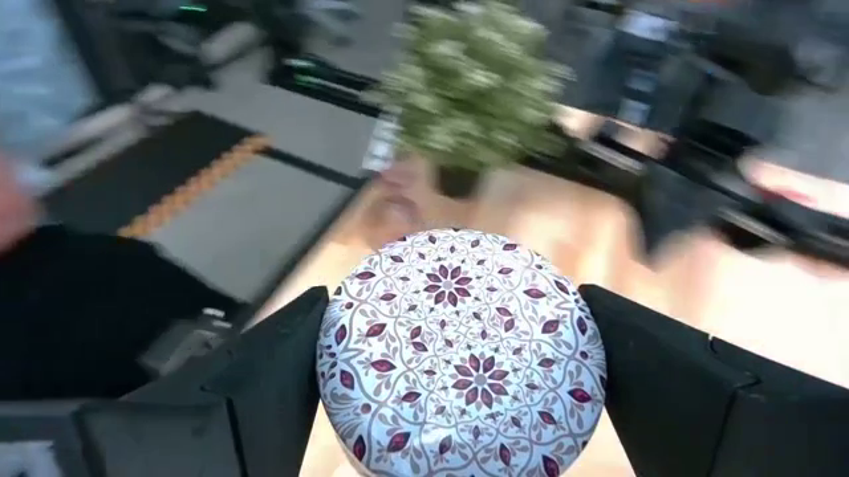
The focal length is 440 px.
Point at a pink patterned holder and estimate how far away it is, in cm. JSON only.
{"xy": [460, 350], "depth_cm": 8.6}
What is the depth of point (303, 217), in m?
1.670
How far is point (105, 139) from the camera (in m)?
1.919
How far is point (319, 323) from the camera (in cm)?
9.3
